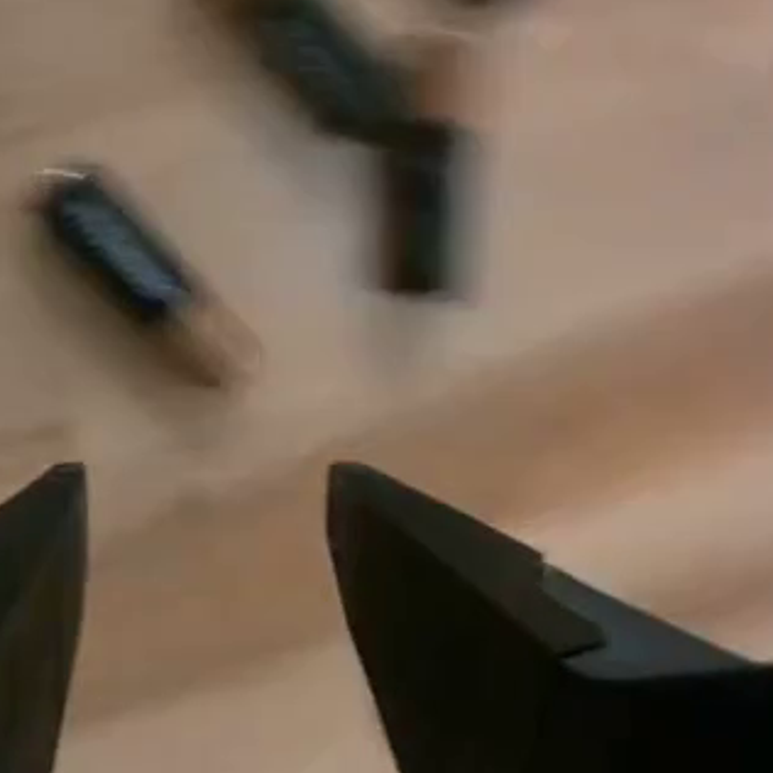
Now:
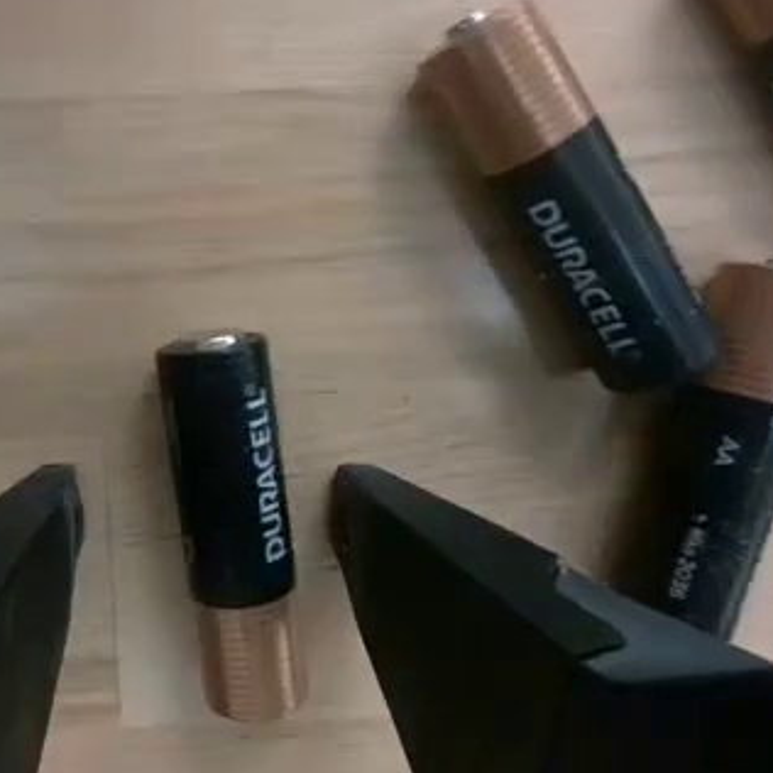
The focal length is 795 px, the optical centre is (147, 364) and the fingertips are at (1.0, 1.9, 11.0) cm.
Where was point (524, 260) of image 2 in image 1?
[279, 79]
